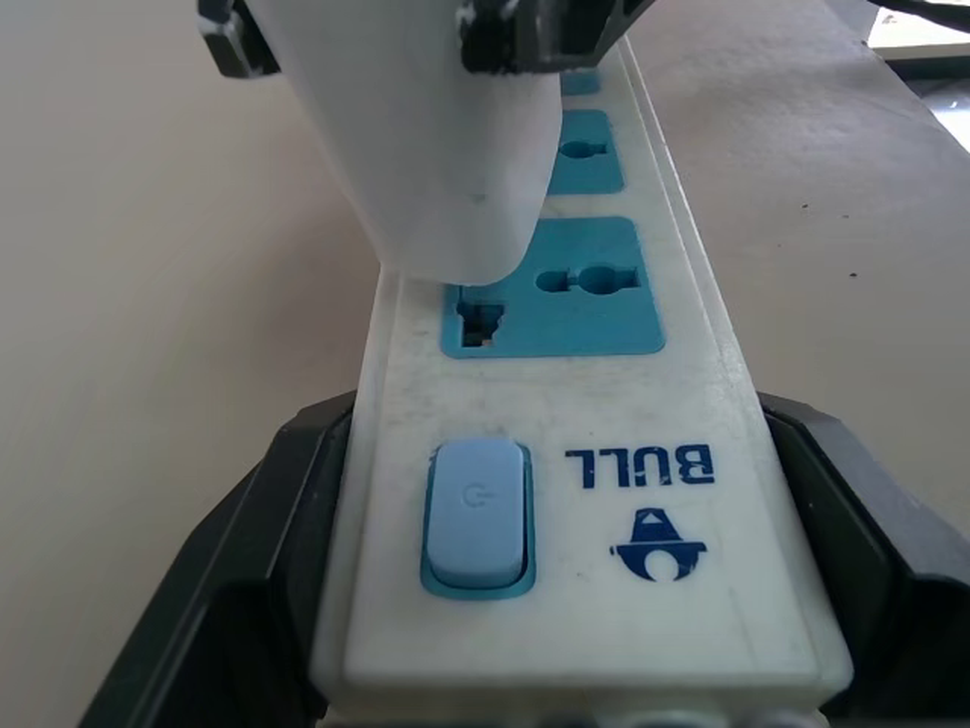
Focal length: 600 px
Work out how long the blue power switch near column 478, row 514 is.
1.8 centimeters
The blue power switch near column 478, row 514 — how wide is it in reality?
1.1 centimeters
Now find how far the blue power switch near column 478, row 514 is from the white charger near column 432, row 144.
4.2 centimeters
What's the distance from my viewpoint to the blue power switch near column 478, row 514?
6.8 centimeters
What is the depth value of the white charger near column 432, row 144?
6.6 centimeters
